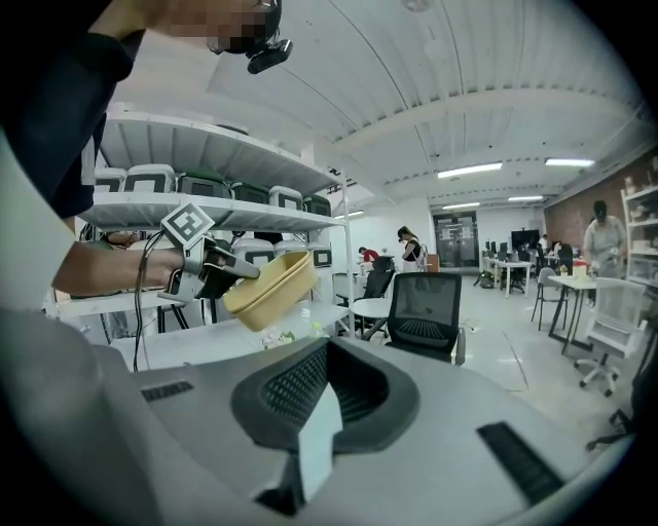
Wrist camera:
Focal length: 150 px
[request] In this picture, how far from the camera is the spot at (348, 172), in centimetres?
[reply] 254
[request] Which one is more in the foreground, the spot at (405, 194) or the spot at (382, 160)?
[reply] spot at (382, 160)
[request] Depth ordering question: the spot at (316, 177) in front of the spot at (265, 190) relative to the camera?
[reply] Nope
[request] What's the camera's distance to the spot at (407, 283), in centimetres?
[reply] 107
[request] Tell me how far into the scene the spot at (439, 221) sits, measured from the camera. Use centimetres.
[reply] 505
